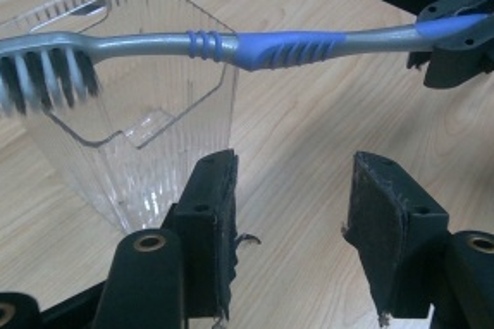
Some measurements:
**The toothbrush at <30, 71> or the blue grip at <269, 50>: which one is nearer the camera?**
The closer one is the toothbrush.

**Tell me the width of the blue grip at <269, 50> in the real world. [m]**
Close to 0.010 m.

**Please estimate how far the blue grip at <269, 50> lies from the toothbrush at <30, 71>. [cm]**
Straight line: 6.3 cm.

